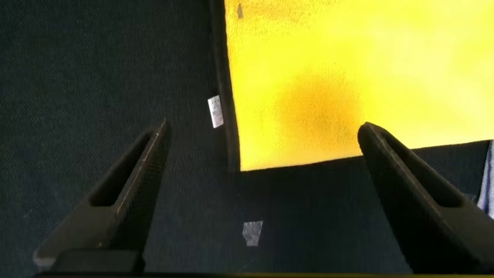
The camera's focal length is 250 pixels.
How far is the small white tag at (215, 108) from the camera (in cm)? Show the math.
True size ≈ 2.4 cm
Edges: (213, 97), (219, 126)
Size in pixels = sqrt((219 - 213)^2 + (126 - 97)^2) = 30 px
Distance = focal length * true size / size in pixels = 250 * 2.4 / 30 = 20.0 cm
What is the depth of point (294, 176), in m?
0.22
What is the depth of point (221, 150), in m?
0.21
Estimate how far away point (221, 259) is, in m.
0.24
